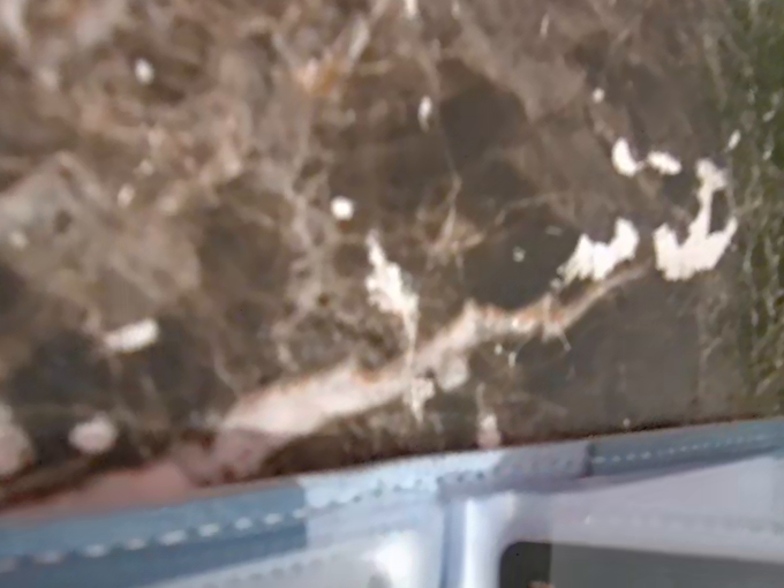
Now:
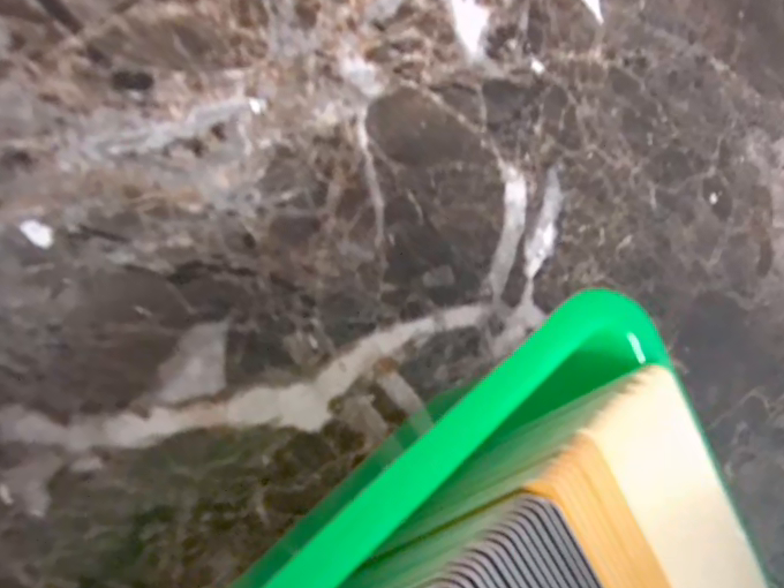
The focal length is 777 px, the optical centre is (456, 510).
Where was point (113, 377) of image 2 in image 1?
out of view
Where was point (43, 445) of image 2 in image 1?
out of view
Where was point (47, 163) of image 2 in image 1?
out of view
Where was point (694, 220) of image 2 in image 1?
out of view
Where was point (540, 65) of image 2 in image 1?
out of view
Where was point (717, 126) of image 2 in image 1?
out of view
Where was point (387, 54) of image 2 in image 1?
out of view
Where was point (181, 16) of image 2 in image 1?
out of view
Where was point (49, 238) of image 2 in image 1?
out of view
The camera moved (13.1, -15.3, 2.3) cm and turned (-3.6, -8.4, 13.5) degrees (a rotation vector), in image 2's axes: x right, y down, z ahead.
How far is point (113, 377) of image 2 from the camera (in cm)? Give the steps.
In image 1: out of view, so can't triangulate
Estimated depth ≈ 10.5 cm
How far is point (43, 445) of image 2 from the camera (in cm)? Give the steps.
In image 1: out of view, so can't triangulate
Estimated depth ≈ 10.1 cm
